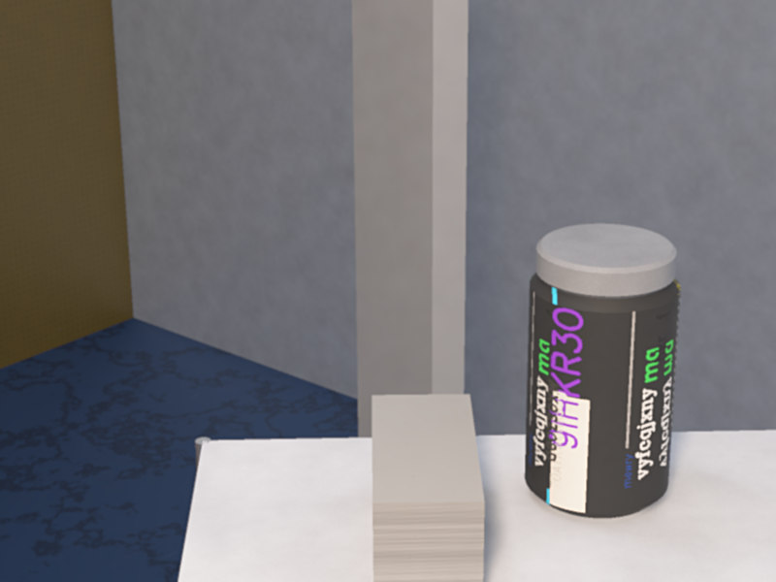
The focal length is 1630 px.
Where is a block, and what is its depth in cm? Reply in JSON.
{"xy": [426, 490], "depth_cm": 70.7}
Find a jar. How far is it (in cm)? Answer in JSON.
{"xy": [601, 370], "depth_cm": 75.0}
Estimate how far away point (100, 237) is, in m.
4.585
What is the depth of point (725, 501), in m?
0.800
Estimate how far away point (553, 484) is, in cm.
78.2
